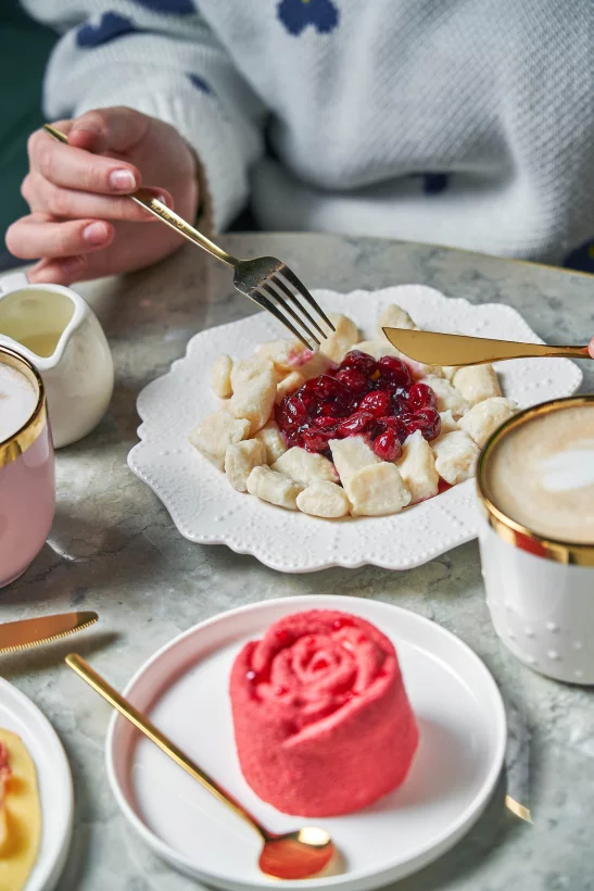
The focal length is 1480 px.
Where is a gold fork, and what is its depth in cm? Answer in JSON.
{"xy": [248, 272], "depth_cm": 86.3}
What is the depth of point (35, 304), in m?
0.85
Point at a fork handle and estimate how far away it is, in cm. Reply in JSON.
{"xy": [163, 211], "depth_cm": 87.8}
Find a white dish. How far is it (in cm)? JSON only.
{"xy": [294, 529], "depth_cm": 72.5}
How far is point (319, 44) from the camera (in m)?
1.07
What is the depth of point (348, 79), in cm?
108.7
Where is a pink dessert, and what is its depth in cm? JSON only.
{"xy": [321, 714], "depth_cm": 57.4}
